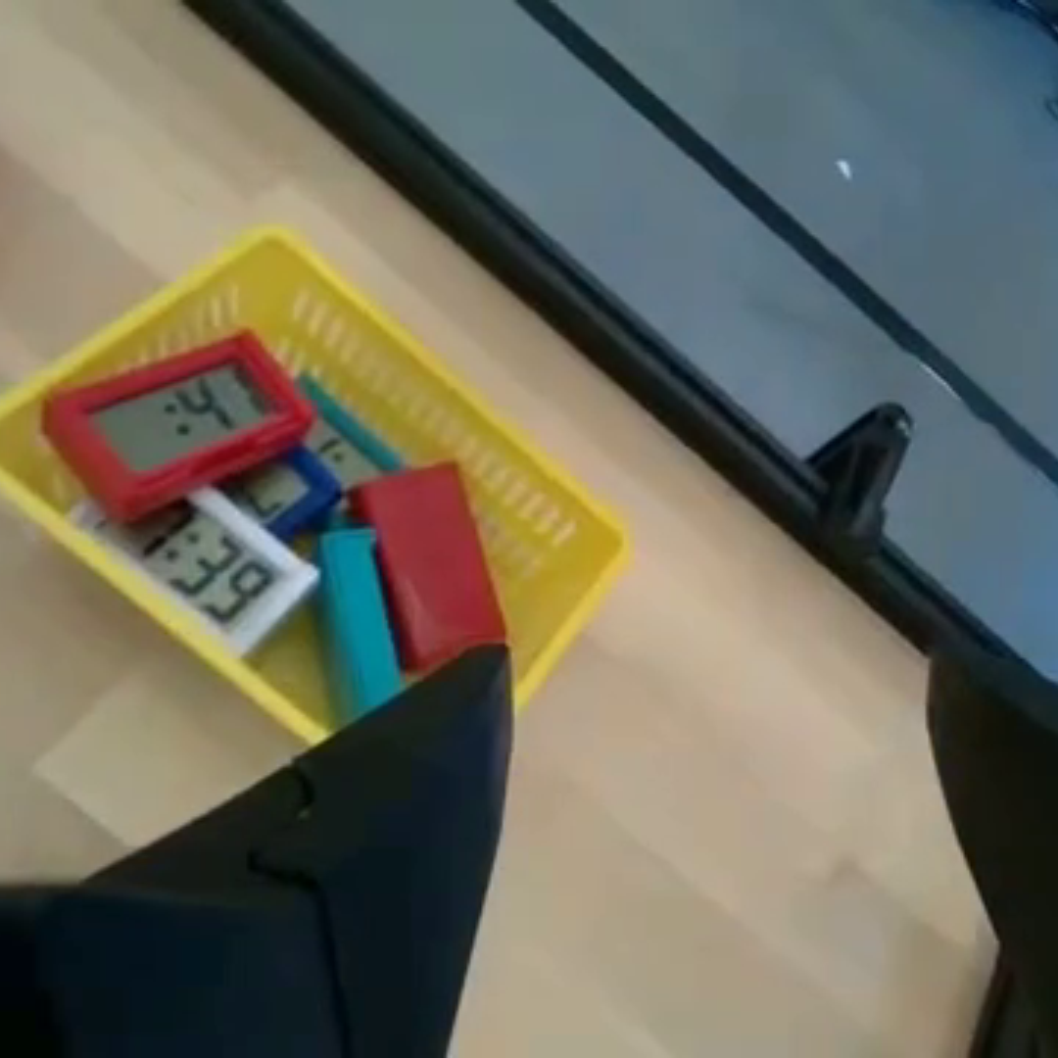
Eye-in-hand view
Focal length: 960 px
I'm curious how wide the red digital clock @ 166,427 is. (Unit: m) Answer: 0.036 m.
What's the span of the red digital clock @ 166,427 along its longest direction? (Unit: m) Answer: 0.062 m.
